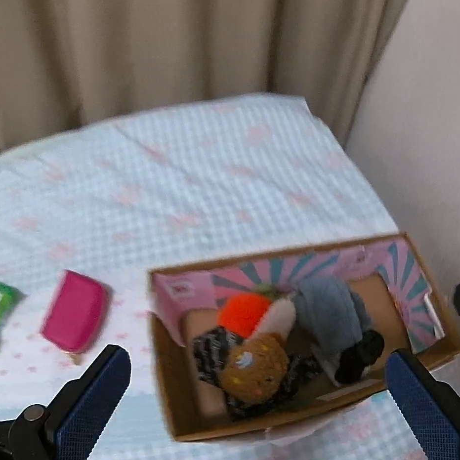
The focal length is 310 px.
viewer distance to the black sock: 295 mm
real distance the pink pouch @ (76, 316) to the black patterned cloth @ (210, 350): 152 mm
the orange pom-pom z-depth: 301 mm
the pink pouch distance to camera: 285 mm
the open cardboard box z-depth: 240 mm
the orange pom-pom width estimate: 41 mm
more distant: the black patterned cloth or the brown plush: the black patterned cloth
